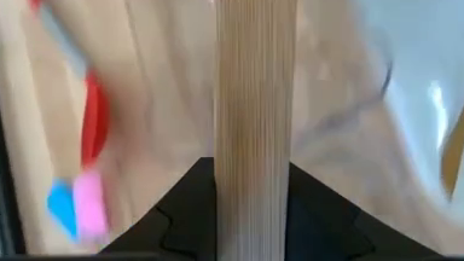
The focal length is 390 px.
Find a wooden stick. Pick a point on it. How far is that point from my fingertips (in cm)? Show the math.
Where the fingertips would meet: pixel (246, 176), depth ≈ 11.0 cm
Wooden stick: pixel (250, 44), depth ≈ 7.9 cm
Ahead = object depth - fingertip depth = 7.9 - 11.0 = -3.1 cm
Right of the fingertips ≈ -0.2 cm
Down from the fingertips ≈ -3.2 cm
Straight-line distance = √(ahead² + right² + down²) = √((-3.1)² + (-0.2)² + (-3.2)²) = 4.5 cm
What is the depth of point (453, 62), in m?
0.315
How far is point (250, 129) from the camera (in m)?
0.081
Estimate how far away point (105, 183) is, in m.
0.399
